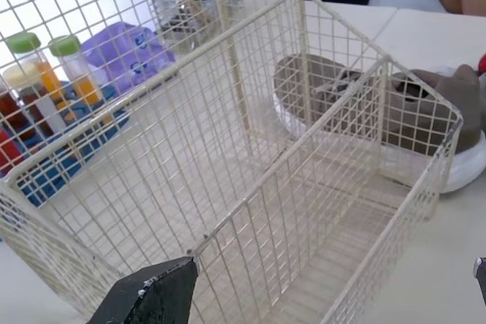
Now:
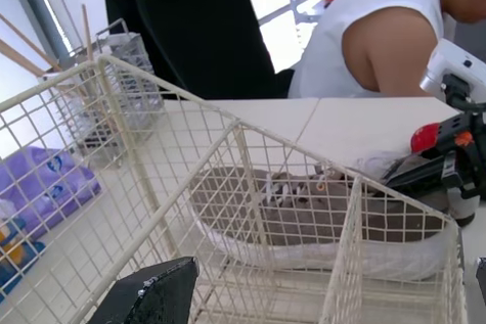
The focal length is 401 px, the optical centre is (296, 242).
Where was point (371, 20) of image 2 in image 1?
out of view
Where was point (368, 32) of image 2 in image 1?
out of view
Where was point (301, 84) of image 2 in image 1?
out of view
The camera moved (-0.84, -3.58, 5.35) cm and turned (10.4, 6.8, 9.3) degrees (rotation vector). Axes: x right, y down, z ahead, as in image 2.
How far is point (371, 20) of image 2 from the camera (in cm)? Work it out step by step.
Match in image 1: out of view, so can't triangulate
Depth ~ 71.7 cm
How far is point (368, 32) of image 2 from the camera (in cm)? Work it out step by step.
Match in image 1: out of view, so can't triangulate
Depth ~ 72.3 cm
